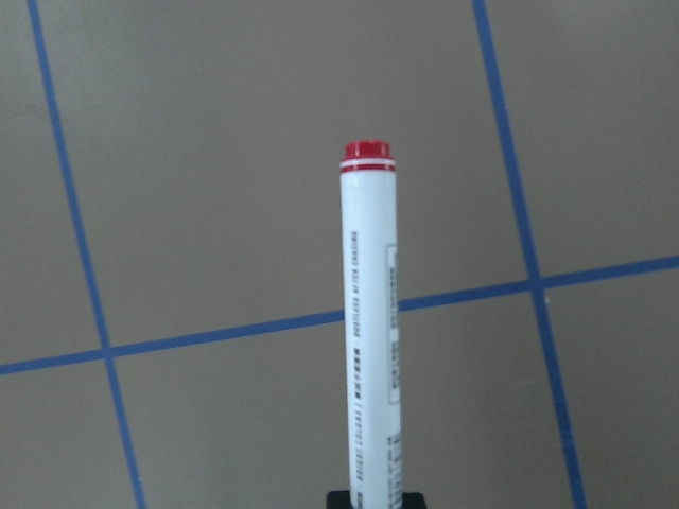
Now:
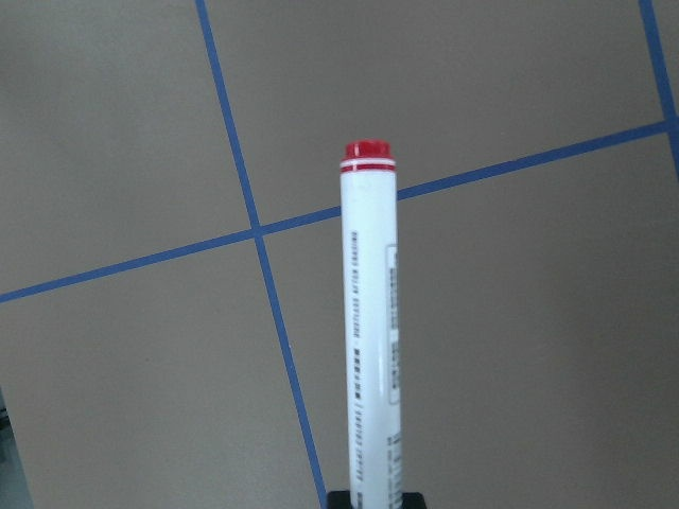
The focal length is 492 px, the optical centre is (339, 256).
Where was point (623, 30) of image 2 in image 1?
[491, 180]
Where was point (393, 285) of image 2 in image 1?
moved
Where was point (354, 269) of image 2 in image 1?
moved
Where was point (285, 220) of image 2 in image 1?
[138, 343]
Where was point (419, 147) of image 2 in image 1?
[280, 281]
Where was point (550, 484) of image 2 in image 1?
out of view
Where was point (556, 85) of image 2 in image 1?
[422, 230]
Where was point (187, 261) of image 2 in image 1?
[31, 377]
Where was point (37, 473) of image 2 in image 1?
out of view
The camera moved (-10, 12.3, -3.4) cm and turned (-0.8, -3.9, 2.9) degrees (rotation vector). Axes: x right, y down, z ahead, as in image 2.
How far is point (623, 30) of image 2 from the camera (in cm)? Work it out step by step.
In image 1: (491, 180)
Lens distortion: small
Corrected for the turn = (491, 180) rotated by (0.8, 3.9, -2.9) degrees = (525, 162)
Shift in y = 162 − 30 = 132 px
Pixels from centre = 162 − 256 = -94 px
Depth = (focal length × move down − pixels from centre × move ahead) / shift = (492 × 12.3 − (-94) × (-3.4)) / 132 = (6051.6 − 319.6) / 132 = 5732 / 132 = 43.4 cm
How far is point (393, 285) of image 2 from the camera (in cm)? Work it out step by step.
In image 1: it moved, so can't triangulate
Estimated depth ≈ 12.6 cm
